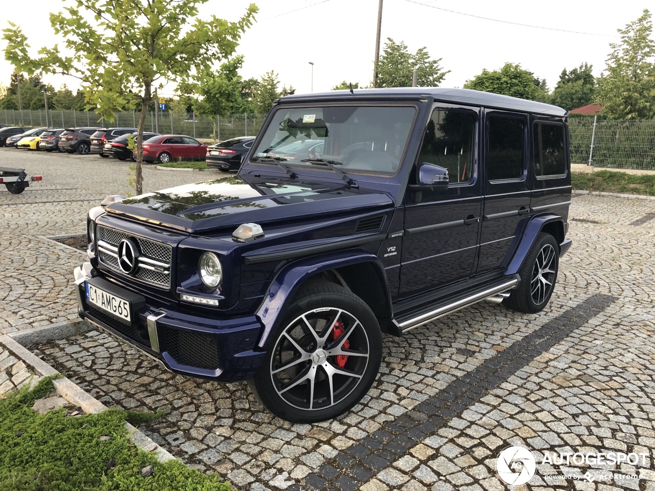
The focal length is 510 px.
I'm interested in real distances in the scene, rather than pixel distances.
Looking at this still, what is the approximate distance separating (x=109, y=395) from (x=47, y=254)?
13.9ft

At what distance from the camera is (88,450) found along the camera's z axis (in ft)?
8.98

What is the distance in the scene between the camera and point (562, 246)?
5910 millimetres

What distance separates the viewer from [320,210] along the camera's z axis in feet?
10.7

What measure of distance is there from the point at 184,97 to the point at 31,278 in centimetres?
389

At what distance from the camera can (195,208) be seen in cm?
321

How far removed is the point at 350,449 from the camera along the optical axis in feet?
10.0

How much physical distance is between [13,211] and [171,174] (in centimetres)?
981

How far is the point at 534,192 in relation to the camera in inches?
205

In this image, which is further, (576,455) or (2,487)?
(576,455)

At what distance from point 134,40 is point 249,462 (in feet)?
20.0

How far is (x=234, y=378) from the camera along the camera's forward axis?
9.24ft

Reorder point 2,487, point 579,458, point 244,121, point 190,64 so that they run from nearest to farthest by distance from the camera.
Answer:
point 2,487 < point 579,458 < point 190,64 < point 244,121

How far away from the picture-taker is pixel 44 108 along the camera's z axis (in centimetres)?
7219

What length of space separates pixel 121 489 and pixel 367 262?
187 cm

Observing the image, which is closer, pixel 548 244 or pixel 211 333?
pixel 211 333

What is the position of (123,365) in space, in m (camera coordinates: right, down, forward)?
(-1.62, 0.95, 4.07)

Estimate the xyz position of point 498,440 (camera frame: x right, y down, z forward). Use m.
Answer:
(1.07, 1.22, 3.20)

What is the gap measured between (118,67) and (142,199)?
158 inches

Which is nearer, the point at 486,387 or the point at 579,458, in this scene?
the point at 579,458

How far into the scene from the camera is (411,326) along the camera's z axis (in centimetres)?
375

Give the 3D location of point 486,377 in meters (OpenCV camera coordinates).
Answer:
(1.26, 1.05, 4.05)

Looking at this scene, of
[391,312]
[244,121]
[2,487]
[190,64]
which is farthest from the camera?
[244,121]
